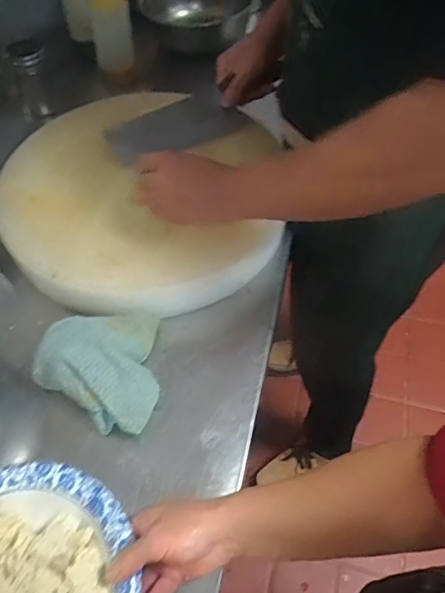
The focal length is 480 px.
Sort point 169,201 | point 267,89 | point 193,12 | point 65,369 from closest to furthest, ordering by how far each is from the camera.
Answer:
point 65,369 → point 169,201 → point 267,89 → point 193,12

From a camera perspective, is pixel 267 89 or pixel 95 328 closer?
pixel 95 328

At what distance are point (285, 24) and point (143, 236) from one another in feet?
1.048

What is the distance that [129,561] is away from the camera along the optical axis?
384 millimetres

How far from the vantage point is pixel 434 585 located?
500mm

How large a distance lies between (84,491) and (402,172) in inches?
15.43

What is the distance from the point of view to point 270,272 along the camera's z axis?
2.081ft

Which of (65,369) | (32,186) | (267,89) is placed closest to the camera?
(65,369)

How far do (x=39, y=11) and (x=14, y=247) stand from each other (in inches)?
27.86

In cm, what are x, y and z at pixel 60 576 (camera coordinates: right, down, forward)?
(-13.7, 23.7, 40.4)

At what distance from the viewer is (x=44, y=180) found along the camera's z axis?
2.182 feet

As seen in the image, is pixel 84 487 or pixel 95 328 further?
pixel 95 328

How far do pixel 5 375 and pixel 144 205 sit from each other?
26.0cm

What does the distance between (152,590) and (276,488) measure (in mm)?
133

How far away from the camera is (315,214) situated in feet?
1.535

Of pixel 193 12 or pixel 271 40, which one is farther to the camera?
pixel 193 12

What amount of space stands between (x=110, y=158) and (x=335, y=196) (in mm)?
380

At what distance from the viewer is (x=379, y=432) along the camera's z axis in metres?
1.424

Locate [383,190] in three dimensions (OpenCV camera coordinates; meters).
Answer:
(0.136, -0.090, 0.410)

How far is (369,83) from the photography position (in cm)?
52.6

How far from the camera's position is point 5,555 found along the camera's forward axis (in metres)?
0.416

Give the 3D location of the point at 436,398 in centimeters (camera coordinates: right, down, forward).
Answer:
(72.6, 34.5, 164.7)

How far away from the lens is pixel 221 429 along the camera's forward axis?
20.70 inches
